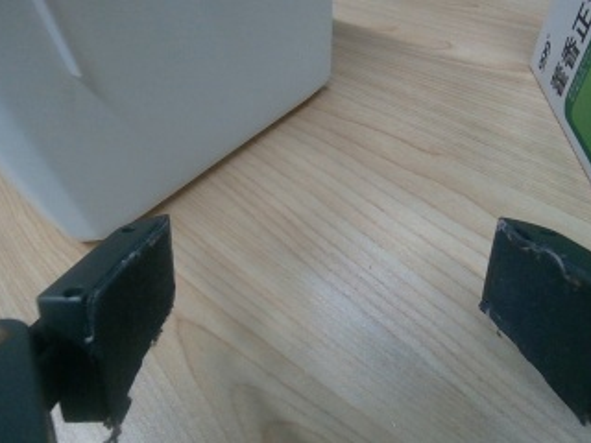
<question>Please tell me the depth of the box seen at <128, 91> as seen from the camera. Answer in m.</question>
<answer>about 0.135 meters</answer>
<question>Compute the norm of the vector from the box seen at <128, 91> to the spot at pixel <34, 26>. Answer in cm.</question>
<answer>about 3.3 centimeters</answer>
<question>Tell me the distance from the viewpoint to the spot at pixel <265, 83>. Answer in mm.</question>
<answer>about 182 millimeters</answer>
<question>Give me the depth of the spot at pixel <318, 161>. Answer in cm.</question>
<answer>about 18.7 centimeters</answer>
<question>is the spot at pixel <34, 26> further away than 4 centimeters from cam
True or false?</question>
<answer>true</answer>
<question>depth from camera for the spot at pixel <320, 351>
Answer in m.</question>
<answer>about 0.127 meters</answer>
